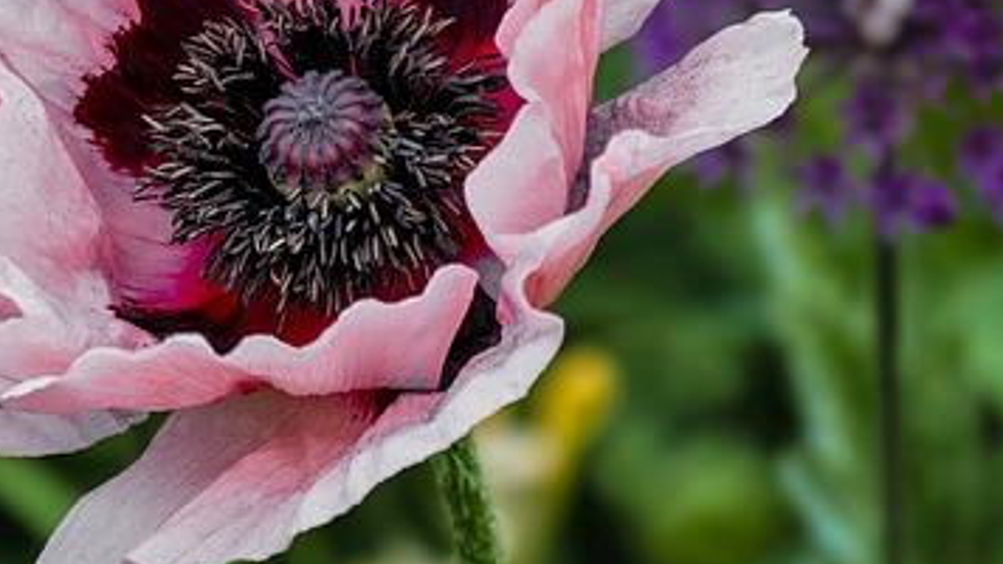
How far does the camera sit from the dark maroon center at <302, 131>?
[A] 51 centimetres
[B] 104 centimetres
-> [A] 51 centimetres
